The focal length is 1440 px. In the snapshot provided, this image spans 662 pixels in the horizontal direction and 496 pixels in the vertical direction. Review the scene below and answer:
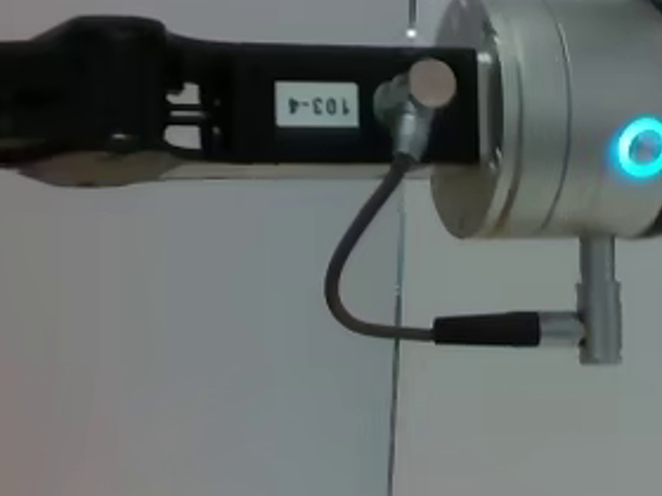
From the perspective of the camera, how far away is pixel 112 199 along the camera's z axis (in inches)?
23.88

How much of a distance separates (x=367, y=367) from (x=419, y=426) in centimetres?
4.8

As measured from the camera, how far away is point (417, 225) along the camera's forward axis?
0.81 metres

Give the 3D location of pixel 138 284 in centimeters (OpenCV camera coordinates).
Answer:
(-8.2, 1.6, 62.3)

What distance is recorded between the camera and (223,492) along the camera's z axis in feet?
2.24

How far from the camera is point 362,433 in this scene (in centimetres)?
79.2

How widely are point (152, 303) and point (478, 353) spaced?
22.7cm

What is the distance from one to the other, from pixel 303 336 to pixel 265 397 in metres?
0.04

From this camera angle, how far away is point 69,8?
58.4cm

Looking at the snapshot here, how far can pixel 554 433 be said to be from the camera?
0.77 meters

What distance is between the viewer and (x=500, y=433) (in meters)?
0.78

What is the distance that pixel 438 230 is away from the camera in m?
0.80

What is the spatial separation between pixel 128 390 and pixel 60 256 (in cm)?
7.3

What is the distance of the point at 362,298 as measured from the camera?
786 millimetres

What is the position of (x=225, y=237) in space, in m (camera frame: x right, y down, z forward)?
(-0.049, -0.005, 0.675)

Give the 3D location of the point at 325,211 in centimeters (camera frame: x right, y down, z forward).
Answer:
(-0.3, -1.9, 74.9)

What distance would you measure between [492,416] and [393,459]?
0.07 meters

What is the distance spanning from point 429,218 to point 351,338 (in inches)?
3.36
